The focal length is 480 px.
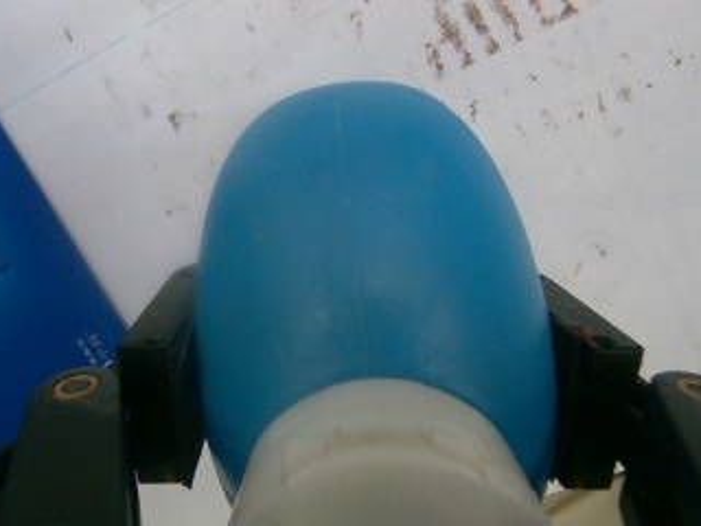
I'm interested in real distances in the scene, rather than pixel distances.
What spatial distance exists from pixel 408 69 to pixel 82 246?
17.2cm

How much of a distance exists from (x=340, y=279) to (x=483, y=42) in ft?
0.553

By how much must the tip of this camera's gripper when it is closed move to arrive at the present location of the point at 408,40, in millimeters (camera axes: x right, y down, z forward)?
(25, -101, 88)

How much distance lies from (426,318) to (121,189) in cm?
18.7

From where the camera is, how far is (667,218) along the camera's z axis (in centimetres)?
22.7

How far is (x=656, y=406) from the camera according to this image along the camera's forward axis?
71 mm

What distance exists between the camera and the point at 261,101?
206 millimetres

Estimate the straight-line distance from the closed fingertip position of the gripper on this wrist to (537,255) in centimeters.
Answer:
14.5

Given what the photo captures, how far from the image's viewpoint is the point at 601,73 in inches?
8.23

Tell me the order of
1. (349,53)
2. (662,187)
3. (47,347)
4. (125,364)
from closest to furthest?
(125,364)
(47,347)
(349,53)
(662,187)

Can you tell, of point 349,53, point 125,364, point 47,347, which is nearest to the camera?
point 125,364

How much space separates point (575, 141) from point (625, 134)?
21mm

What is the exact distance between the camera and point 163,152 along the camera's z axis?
210 mm

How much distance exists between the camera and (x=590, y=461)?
84 millimetres

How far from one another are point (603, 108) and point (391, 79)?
0.092 meters

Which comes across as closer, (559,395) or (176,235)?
(559,395)

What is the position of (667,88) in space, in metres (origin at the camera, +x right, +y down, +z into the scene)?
(0.132, -0.073, 0.212)

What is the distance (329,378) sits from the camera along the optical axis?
72 mm

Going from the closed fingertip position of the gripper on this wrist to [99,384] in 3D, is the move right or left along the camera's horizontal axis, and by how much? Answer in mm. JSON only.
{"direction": "left", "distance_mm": 37}

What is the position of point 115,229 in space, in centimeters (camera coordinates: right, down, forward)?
(-11.3, -1.6, 21.8)

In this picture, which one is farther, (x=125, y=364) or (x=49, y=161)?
(x=49, y=161)

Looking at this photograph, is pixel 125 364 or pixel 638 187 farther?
pixel 638 187

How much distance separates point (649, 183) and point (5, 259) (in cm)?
27.4

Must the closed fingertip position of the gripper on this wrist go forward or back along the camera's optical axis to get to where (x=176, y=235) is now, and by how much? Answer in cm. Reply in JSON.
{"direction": "forward", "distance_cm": 10.6}

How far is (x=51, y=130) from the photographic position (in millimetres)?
205

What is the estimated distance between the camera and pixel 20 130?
204mm

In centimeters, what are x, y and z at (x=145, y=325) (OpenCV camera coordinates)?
(-3.6, 1.1, 8.0)
